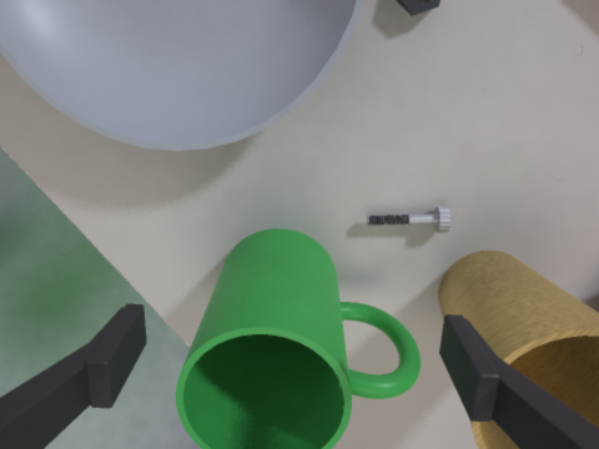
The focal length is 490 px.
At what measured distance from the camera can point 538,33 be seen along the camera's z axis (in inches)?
9.54

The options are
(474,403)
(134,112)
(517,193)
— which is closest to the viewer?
(474,403)

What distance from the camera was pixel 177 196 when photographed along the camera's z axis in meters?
0.274

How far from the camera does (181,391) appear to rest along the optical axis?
0.624 ft

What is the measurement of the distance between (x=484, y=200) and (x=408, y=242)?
47mm

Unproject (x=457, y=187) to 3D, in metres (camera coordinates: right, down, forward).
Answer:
(0.087, -0.020, 0.269)

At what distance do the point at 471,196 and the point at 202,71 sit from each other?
0.158 meters

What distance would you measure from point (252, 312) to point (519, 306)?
113 mm

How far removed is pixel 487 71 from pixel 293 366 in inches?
7.21

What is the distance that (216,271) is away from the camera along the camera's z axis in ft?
0.949

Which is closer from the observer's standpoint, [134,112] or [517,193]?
[134,112]

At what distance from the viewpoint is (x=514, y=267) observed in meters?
0.251

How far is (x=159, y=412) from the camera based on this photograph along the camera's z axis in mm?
1437

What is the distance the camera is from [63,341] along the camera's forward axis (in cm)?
136.1

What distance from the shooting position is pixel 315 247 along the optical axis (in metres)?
0.271

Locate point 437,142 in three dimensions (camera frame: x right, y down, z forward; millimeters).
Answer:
(73, -44, 261)
